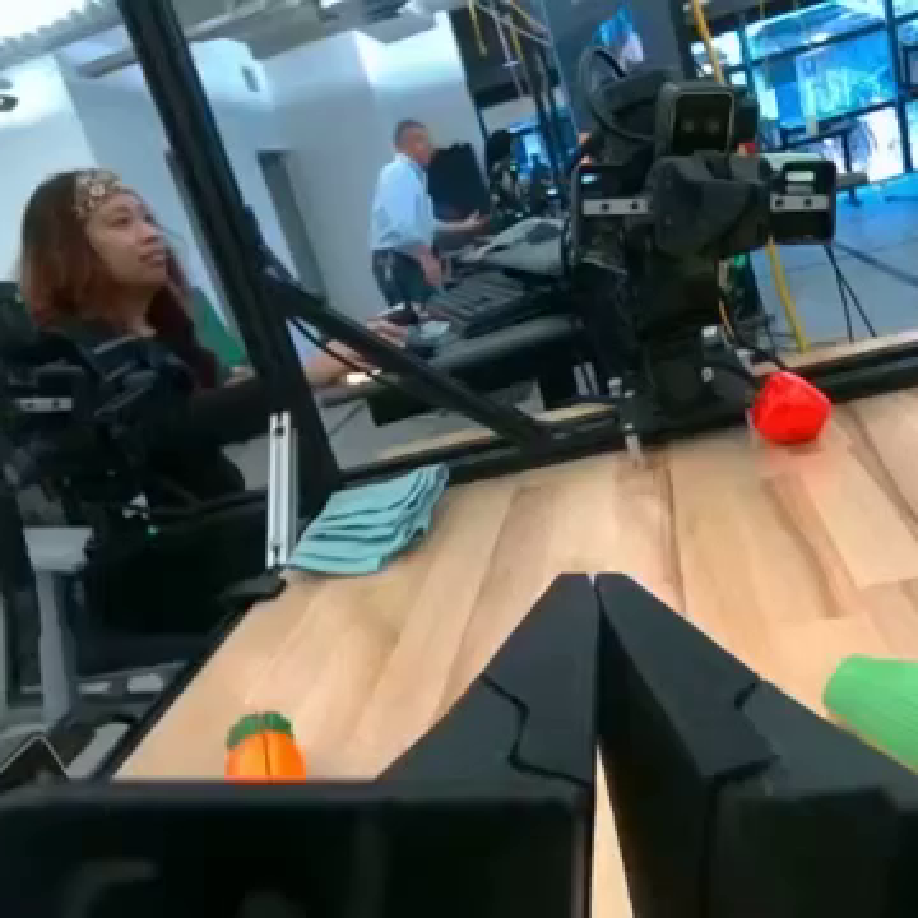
<question>How much should the hand move in the plane at right angles to the fingers to point right at the orange carrot at pixel 261,761? Report lengths in metres.</question>
<answer>To point right at the orange carrot at pixel 261,761, I need to shift 0.131 metres left and 0.203 metres down.</answer>
<question>Estimate the distance from the camera to the orange carrot at pixel 261,761. Report lengths in metres.</question>
<answer>From the look of it, the orange carrot at pixel 261,761 is 0.378 metres from the camera.</answer>
